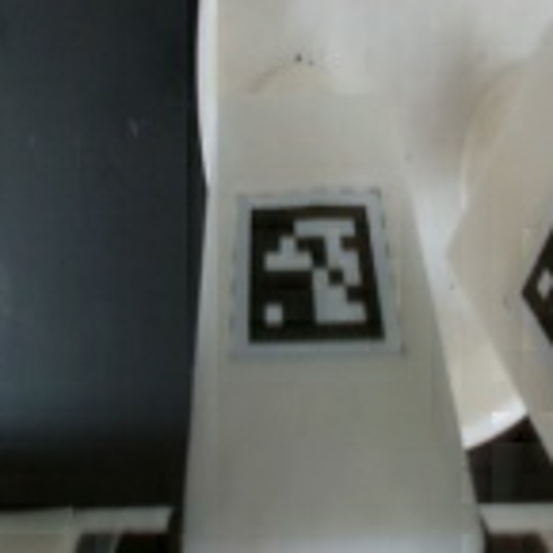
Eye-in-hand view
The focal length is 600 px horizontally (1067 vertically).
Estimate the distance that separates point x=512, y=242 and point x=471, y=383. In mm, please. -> 37 millimeters.
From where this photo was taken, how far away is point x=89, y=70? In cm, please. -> 16.0 centimeters.
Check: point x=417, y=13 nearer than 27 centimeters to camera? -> Yes.
